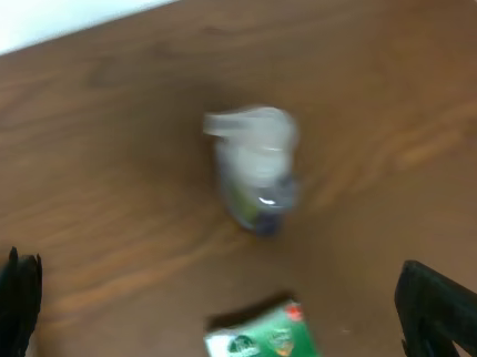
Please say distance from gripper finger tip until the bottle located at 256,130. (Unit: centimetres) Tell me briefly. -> Roughly 15.4 centimeters.
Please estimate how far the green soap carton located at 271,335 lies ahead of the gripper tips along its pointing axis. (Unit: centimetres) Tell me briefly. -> 14.6 centimeters forward.
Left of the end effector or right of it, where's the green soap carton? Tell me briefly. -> The answer is right.
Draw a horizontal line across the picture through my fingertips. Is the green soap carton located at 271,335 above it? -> No.
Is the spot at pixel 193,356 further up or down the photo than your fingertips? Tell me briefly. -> In the photo, the spot at pixel 193,356 appears further down.
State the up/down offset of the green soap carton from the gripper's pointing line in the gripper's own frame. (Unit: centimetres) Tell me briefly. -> Looks like 19.9 centimeters down.
